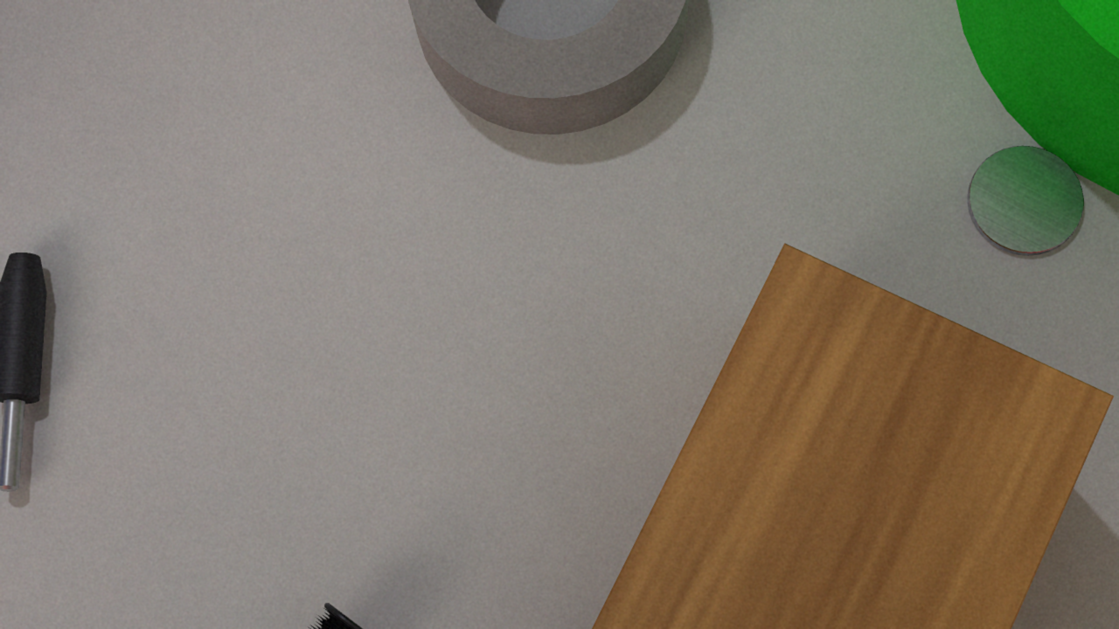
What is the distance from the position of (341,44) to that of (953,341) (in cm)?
14.6

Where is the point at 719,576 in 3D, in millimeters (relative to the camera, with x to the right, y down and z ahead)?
(26, 42, 285)

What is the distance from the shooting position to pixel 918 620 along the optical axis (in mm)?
282

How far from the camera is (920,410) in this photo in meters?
0.29

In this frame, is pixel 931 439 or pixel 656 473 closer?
pixel 931 439

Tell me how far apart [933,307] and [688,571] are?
3.63 inches

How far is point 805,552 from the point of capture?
0.935 ft

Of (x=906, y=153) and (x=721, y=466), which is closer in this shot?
(x=721, y=466)

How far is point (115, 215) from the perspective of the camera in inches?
14.15

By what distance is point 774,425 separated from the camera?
0.955 feet

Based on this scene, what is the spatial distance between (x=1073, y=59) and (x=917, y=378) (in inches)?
2.85

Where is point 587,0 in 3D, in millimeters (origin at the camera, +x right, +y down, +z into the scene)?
(6, -65, 368)

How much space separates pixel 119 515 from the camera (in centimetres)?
34.3

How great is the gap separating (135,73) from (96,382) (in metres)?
0.07

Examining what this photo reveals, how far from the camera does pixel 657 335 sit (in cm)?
34.8

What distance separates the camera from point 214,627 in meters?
0.34

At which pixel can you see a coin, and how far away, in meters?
(1025, 200), 0.351 meters
